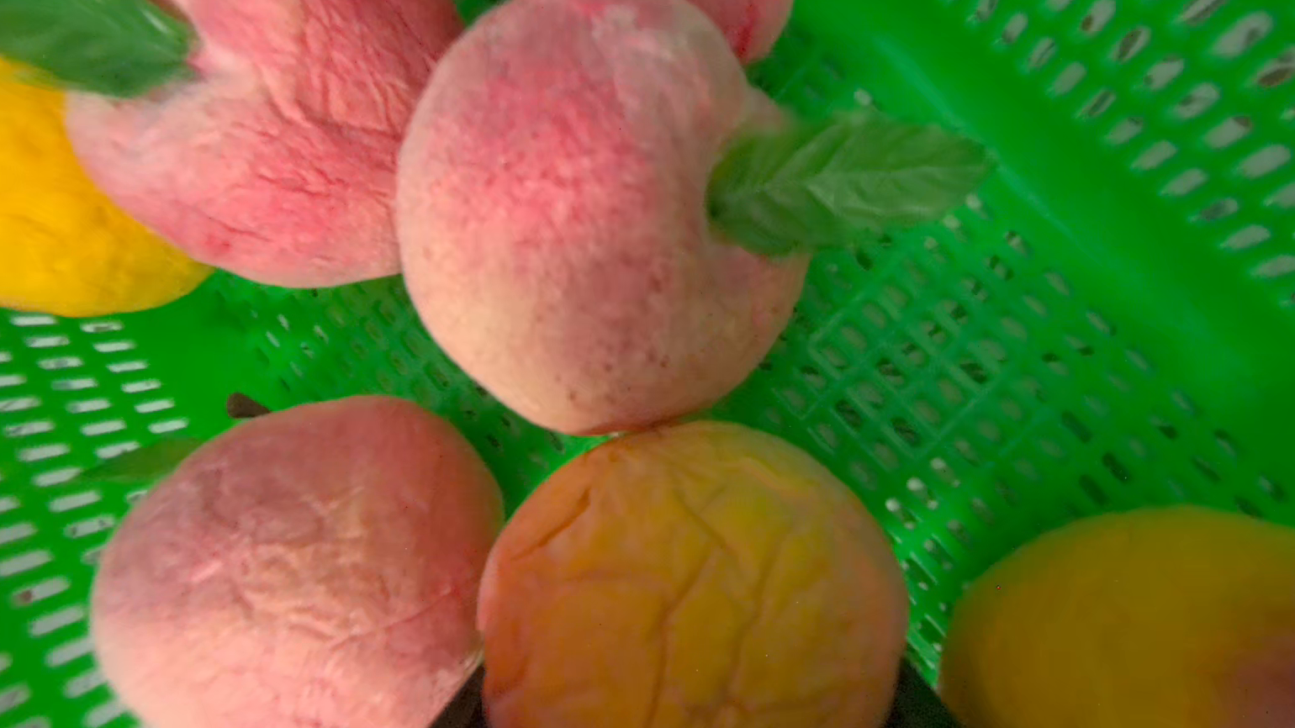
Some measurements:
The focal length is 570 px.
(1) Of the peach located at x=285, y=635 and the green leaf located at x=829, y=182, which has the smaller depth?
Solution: green leaf
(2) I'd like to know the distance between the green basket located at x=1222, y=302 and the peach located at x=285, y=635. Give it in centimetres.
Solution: 18.5
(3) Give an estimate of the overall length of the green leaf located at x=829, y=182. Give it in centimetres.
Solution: 3.3
